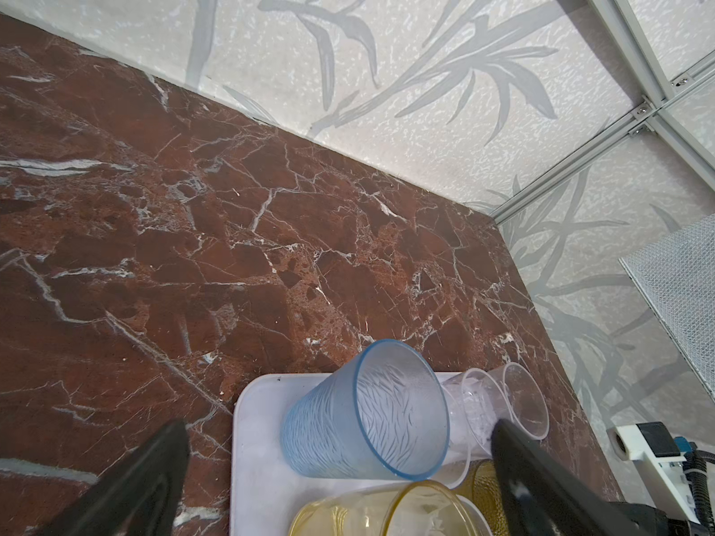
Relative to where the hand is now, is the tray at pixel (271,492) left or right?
Left
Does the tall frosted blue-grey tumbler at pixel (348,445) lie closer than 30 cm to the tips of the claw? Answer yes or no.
Yes
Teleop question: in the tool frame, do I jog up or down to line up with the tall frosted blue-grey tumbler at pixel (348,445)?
Down
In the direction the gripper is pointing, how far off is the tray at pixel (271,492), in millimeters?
90 mm
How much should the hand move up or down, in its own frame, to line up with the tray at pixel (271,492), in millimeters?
Down by 191 mm
